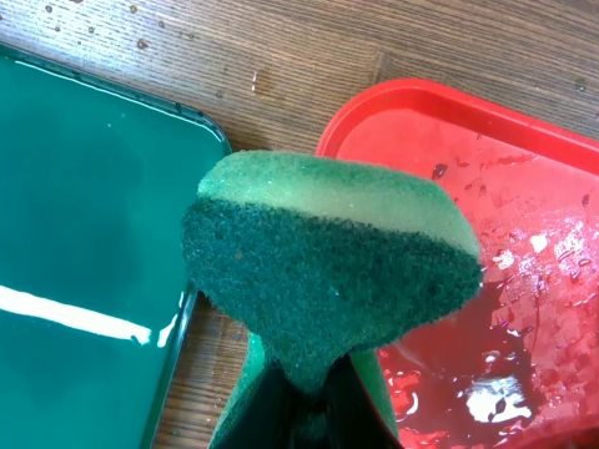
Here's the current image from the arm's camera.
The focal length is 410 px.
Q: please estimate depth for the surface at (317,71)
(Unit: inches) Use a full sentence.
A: Measured from the camera, the surface at (317,71) is 8.3 in away.
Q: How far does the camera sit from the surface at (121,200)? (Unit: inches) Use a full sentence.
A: The camera sees the surface at (121,200) at a depth of 8.7 in.
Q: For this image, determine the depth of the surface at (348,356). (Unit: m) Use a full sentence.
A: In camera coordinates, the surface at (348,356) has a depth of 0.086 m.
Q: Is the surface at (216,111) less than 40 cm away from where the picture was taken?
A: yes
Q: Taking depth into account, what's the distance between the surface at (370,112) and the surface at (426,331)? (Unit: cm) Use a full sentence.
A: Going straight from the surface at (370,112) to the surface at (426,331) covers 14.0 cm.
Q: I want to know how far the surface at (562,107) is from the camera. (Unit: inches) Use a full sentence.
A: In camera coordinates, the surface at (562,107) has a depth of 8.8 in.
